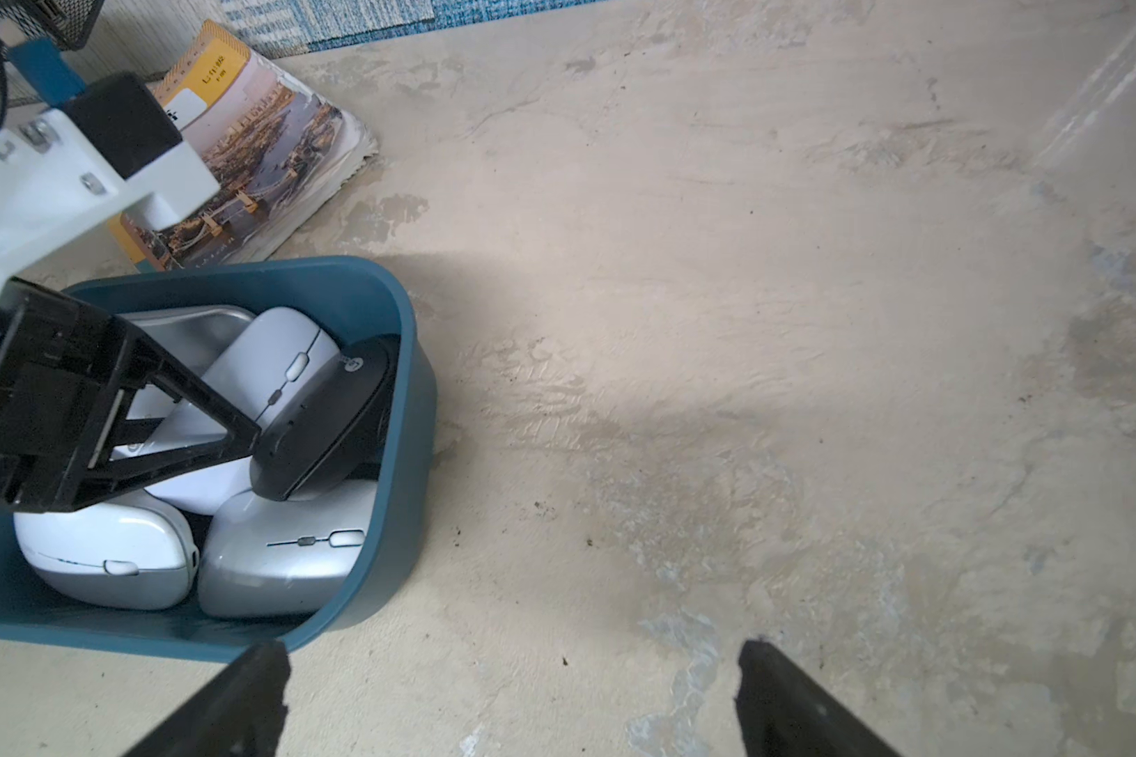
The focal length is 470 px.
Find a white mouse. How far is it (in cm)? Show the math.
Pixel: (118, 555)
Endpoints: (35, 571), (192, 541)
Size in the image = sqrt((192 - 35)^2 + (571 - 541)^2) = 160 px
Physical size: about 8.1 cm
Distance = focal length * physical size / size in the image = 470 * 8.1 / 160 = 23.8 cm
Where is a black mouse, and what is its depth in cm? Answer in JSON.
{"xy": [331, 427], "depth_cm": 21.7}
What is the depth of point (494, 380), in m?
0.26
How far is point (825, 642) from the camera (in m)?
0.18
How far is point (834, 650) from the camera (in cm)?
18.4
